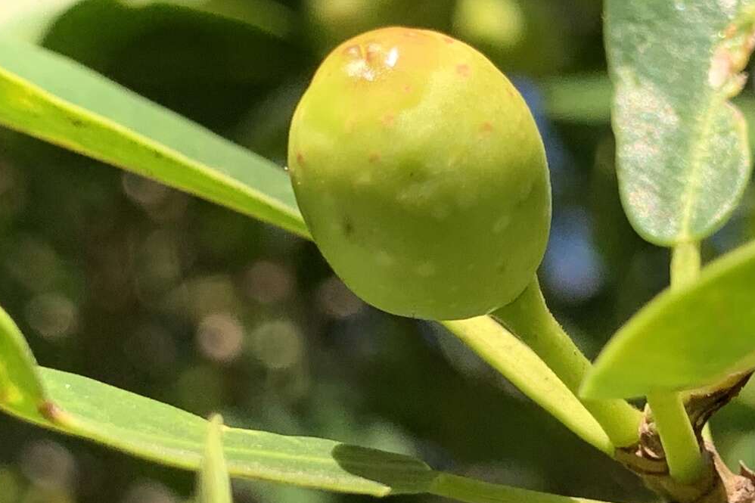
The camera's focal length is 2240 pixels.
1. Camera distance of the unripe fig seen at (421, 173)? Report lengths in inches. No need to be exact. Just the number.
5
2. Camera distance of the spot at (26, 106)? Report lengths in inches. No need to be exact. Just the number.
5
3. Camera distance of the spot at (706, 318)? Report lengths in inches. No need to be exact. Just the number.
4
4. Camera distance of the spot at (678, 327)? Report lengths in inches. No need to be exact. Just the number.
4
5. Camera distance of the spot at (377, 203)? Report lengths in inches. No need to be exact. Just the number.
5
